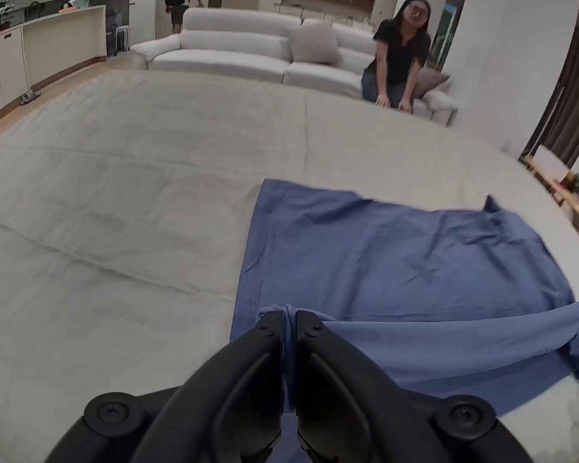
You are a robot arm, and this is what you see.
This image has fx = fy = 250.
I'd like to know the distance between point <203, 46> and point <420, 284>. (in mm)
Around 2474 mm.
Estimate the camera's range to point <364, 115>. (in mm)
Around 680 mm.
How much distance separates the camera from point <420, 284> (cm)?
Around 27.2 cm.
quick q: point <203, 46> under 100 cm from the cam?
No.
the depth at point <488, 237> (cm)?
Around 33.4 cm.
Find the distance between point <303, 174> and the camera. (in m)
Around 0.399 m.
